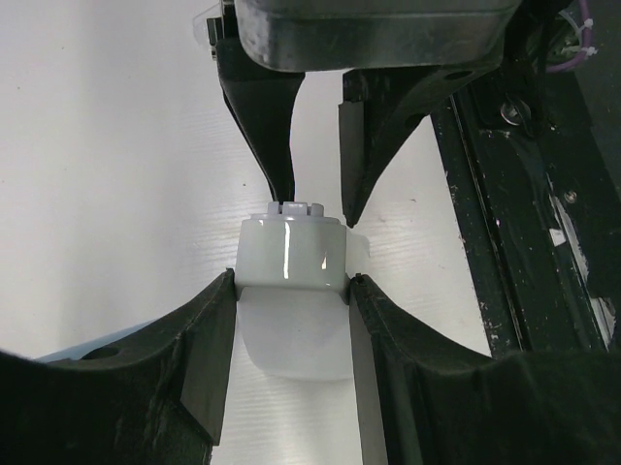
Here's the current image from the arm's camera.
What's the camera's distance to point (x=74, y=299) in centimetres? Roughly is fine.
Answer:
32
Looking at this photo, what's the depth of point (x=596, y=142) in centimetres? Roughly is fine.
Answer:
37
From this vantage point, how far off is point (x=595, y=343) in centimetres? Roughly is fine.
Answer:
32
